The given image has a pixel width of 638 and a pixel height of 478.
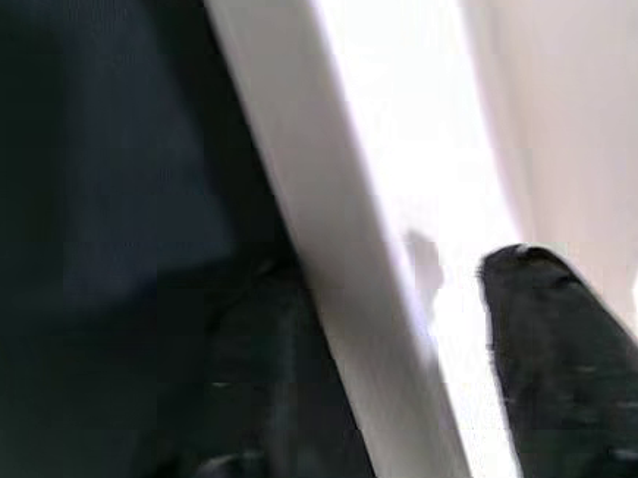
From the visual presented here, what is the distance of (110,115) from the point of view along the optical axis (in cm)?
9.3

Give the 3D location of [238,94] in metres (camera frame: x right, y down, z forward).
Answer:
(-0.013, -0.023, 0.095)

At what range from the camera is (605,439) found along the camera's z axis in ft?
0.199

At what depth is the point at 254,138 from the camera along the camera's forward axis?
0.097 meters

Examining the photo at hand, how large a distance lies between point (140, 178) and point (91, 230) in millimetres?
12

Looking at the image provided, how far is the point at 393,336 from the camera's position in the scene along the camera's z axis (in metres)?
0.091

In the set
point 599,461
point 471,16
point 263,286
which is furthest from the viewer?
point 471,16

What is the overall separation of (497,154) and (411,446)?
2.76 inches

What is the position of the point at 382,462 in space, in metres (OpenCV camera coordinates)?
(0.012, 0.042, 0.112)

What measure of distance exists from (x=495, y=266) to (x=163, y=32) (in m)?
0.062

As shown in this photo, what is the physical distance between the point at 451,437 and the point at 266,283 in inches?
1.58

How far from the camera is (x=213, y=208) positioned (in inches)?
3.88

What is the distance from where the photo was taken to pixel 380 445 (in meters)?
0.110

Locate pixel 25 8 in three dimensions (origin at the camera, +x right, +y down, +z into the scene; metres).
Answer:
(-0.043, -0.034, 0.088)

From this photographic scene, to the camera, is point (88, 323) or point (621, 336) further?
point (88, 323)

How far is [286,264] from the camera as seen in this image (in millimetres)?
101

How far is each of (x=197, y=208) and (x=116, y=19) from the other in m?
0.032

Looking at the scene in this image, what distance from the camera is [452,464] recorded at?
0.318 ft

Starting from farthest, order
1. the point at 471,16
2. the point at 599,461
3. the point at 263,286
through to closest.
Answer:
the point at 471,16 > the point at 263,286 > the point at 599,461

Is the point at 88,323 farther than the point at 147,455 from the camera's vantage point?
Yes

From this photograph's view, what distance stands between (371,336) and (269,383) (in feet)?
0.096

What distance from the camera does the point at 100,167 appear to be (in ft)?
0.310

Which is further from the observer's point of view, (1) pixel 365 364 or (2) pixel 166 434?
(1) pixel 365 364
